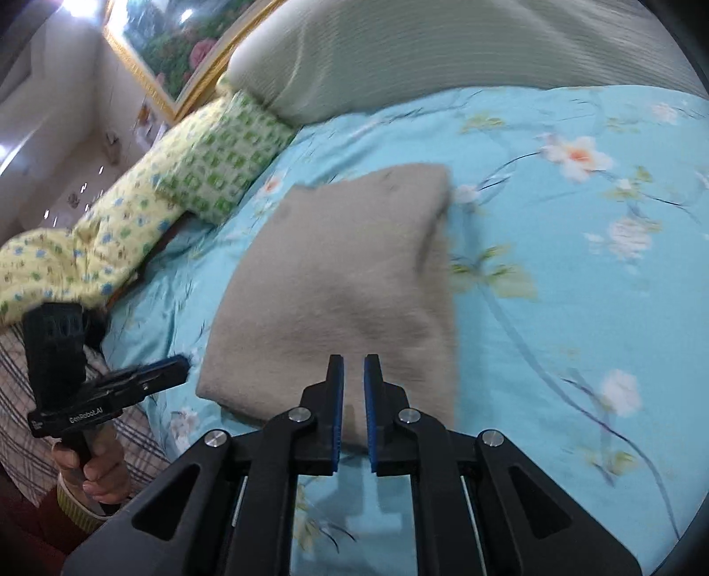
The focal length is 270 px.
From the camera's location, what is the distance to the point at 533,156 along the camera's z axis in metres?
0.24

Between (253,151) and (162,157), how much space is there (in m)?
0.26

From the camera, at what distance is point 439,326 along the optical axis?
6.01 inches

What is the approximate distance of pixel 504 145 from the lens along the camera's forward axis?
0.888 feet

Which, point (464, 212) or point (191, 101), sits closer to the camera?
point (464, 212)

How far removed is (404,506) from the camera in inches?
4.97

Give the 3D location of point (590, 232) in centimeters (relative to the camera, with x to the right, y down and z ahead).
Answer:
(20.5, -5.6, 17.2)

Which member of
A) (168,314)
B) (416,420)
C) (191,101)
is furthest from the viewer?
(191,101)

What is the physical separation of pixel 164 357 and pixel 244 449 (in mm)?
394

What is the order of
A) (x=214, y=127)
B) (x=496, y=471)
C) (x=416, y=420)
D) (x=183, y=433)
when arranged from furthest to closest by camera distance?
(x=214, y=127) → (x=183, y=433) → (x=416, y=420) → (x=496, y=471)

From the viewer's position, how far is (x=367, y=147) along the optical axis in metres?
0.40

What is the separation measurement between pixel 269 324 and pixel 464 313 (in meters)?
0.14

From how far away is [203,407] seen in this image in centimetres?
24.7

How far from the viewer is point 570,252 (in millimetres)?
173

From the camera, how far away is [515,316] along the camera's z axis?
169mm

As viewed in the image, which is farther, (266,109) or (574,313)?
(266,109)

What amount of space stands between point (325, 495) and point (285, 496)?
13.8 cm

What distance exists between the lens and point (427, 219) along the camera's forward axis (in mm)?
195

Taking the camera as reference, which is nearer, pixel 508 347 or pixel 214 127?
pixel 508 347

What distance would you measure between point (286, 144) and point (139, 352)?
571 mm

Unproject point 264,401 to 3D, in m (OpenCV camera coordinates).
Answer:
(-0.065, 0.075, 0.176)

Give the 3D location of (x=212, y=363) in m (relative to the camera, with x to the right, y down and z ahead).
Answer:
(-0.126, 0.060, 0.212)

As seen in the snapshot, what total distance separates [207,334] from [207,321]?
2.5 centimetres
